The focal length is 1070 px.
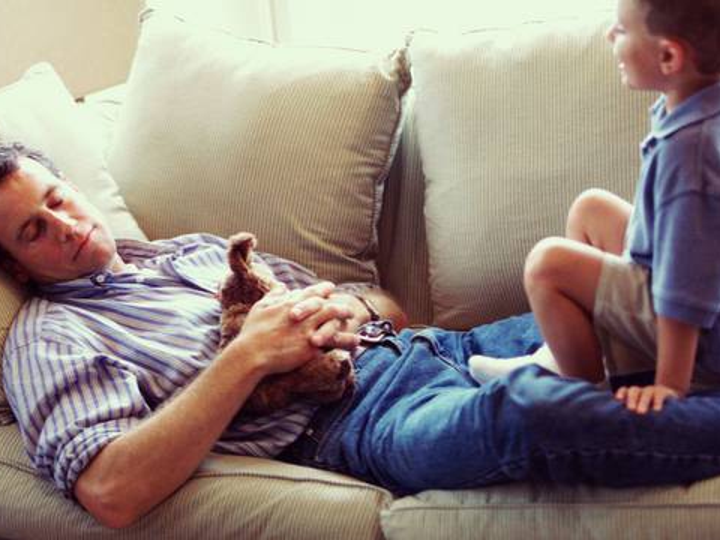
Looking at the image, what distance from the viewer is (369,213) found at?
2.03 m

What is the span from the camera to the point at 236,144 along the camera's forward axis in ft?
6.58

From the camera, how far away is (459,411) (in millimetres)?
1447

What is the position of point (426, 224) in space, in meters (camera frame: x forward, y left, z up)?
(2.03, -0.13, 0.09)

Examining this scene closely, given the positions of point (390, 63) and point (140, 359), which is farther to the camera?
point (390, 63)

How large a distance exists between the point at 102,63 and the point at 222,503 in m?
1.86

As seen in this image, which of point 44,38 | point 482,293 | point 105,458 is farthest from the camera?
point 44,38

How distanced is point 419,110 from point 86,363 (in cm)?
81

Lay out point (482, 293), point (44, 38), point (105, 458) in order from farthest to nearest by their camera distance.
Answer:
point (44, 38) → point (482, 293) → point (105, 458)

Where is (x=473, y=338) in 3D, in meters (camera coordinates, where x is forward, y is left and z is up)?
(1.83, -0.19, -0.12)

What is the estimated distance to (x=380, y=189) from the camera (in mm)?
2042

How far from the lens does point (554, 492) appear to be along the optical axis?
1.40m

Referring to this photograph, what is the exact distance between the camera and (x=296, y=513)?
1.47 m

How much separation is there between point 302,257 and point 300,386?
45 centimetres

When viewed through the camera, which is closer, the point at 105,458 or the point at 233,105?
the point at 105,458

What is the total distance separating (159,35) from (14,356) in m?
0.81

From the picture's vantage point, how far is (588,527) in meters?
1.36

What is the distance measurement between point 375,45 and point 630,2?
1.60 meters

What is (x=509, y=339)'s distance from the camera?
1.78 m

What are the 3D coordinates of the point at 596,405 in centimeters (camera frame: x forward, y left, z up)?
(135, -30, -17)

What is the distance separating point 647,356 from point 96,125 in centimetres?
129

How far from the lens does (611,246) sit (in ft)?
5.20

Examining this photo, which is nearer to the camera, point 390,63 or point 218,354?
point 218,354
